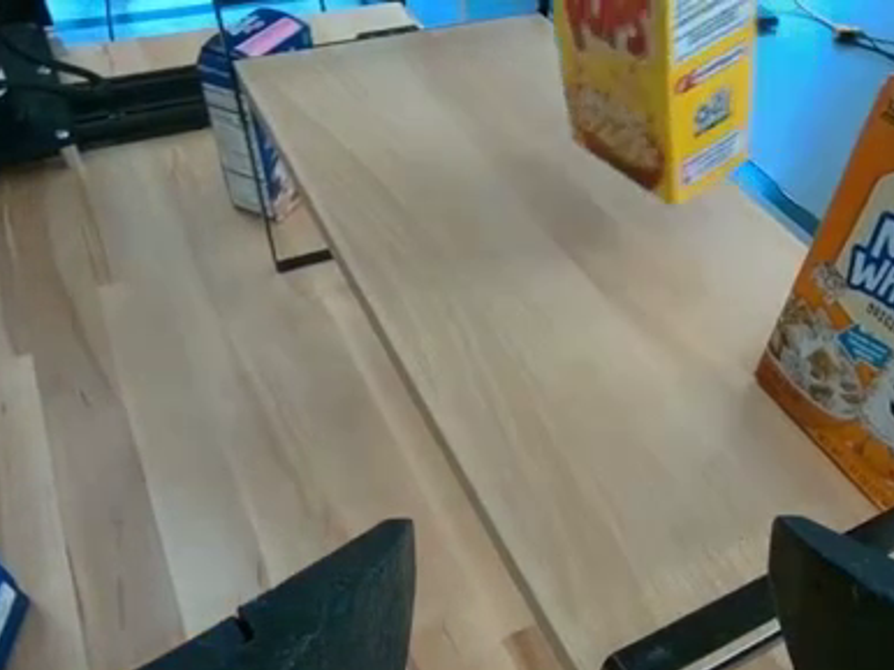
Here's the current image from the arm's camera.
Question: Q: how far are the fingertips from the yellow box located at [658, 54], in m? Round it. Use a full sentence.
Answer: From the end effector fingertips to the yellow box located at [658, 54] it is 0.23 meters.

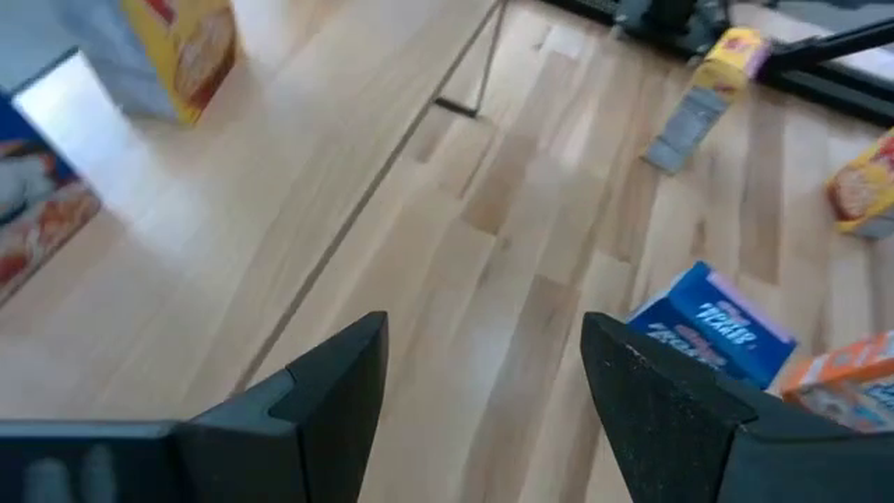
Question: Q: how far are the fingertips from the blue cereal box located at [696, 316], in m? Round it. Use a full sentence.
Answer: From the end effector fingertips to the blue cereal box located at [696, 316] it is 0.20 meters.

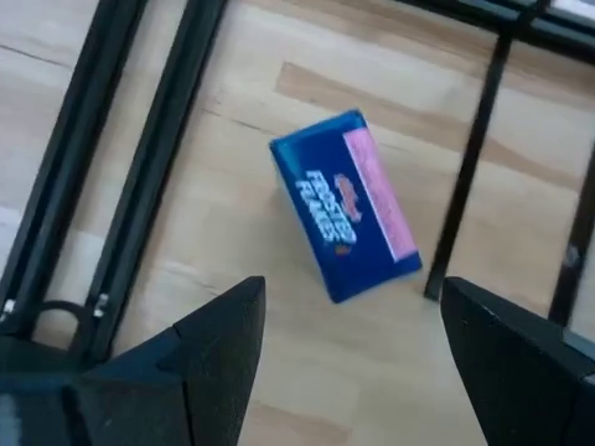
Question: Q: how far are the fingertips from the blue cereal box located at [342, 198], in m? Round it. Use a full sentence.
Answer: From the end effector fingertips to the blue cereal box located at [342, 198] it is 0.06 meters.

